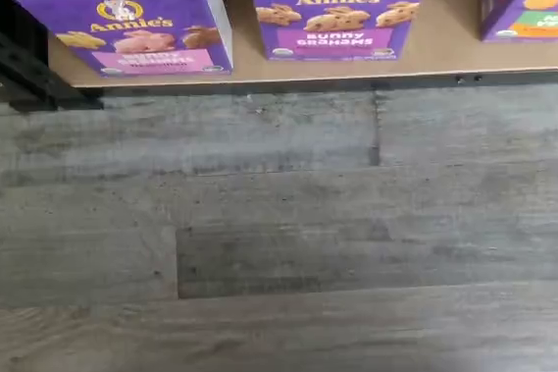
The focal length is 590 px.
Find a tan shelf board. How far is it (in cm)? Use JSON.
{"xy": [443, 45], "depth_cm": 62.3}
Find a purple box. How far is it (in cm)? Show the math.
Location: (347, 27)
Endpoints: (261, 27), (409, 27)
Apparent size = 409 - 261 = 148 px
Actual size ≈ 13.4 cm
Distance = focal length · actual size / apparent size = 590 · 13.4 / 148 = 53.4 cm
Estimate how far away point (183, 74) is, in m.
0.619
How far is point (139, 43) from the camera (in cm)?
52.4
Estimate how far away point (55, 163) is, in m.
0.699
